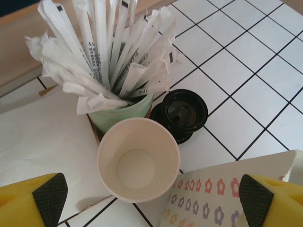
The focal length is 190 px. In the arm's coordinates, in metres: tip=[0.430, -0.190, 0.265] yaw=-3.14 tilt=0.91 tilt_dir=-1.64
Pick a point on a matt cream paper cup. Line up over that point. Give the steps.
Matt cream paper cup: at (138, 158)
Where the gripper would land: (141, 193)
Error right in the image ≈ -0.003 m
Error up in the image ≈ 0.055 m
Image right, in the arm's axes = (cos(yaw), sin(yaw)) = (cos(-3.14), sin(-3.14)) = (-1.000, -0.002)
Image up, in the arm's axes = (-sin(yaw), cos(yaw)) = (0.002, -1.000)
Move = error right × image right + error up × image up = -0.003 × (-1.000, -0.002) + 0.055 × (0.002, -1.000) = (0.003, -0.055) m
Goal = tip + move = (0.430, -0.190) + (0.003, -0.055) = (0.433, -0.245) m
Length of the move = √(0.003² + (-0.055)²) = 0.055 m
Lined up already (within 0.02 m)? 0.055 ≥ 0.02, so no
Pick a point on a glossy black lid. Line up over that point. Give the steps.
Glossy black lid: at (182, 113)
Where the gripper would land: (141, 193)
Error right in the image ≈ 0.080 m
Error up in the image ≈ 0.150 m
Image right, in the arm's axes = (cos(yaw), sin(yaw)) = (cos(-3.14), sin(-3.14)) = (-1.000, -0.002)
Image up, in the arm's axes = (-sin(yaw), cos(yaw)) = (0.002, -1.000)
Move = error right × image right + error up × image up = 0.080 × (-1.000, -0.002) + 0.150 × (0.002, -1.000) = (-0.080, -0.150) m
Goal = tip + move = (0.430, -0.190) + (-0.080, -0.150) = (0.350, -0.340) m
Length of the move = √((-0.080)² + (-0.150)²) = 0.170 m
Lined up already (within 0.02 m)? 0.170 ≥ 0.02, so no
